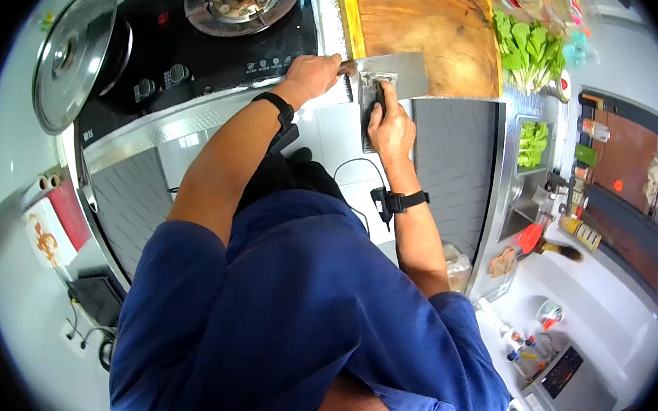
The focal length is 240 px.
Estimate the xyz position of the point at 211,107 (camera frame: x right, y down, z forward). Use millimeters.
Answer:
(-261, -214, 437)

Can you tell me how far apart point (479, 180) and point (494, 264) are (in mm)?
440

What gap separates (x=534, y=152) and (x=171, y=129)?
1.297 meters

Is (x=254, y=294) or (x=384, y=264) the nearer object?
(x=254, y=294)

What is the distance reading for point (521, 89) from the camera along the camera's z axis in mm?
561

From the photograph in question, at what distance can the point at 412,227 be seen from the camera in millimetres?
399

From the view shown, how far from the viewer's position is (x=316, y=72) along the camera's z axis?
37.6 centimetres

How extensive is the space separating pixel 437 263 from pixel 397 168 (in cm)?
18.9

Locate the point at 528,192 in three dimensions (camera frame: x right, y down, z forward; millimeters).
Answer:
(1047, -65, 900)

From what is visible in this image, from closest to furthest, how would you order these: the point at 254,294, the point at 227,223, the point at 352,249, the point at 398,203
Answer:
the point at 254,294
the point at 227,223
the point at 352,249
the point at 398,203

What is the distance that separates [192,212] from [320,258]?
5.91 inches

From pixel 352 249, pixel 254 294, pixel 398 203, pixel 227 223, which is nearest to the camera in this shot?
pixel 254 294

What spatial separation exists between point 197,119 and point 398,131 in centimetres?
42.8

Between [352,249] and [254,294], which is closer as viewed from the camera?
[254,294]

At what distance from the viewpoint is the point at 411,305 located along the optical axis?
0.246 meters

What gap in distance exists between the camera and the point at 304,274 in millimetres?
242

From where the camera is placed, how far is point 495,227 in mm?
817

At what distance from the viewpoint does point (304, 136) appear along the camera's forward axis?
1.323 m

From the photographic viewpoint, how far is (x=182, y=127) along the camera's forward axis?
440 mm

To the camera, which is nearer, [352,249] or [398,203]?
[352,249]

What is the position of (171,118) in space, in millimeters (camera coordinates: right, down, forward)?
(-361, -195, 420)

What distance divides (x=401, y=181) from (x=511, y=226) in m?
1.755

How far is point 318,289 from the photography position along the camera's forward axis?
0.228 m
